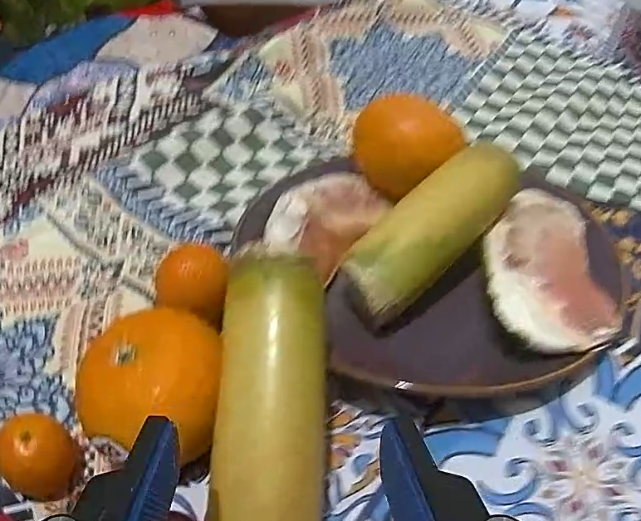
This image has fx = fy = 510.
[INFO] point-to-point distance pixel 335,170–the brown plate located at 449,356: 6in
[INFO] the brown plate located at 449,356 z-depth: 8in
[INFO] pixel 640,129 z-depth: 13in
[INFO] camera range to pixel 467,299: 9in
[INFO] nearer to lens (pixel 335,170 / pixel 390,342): pixel 390,342
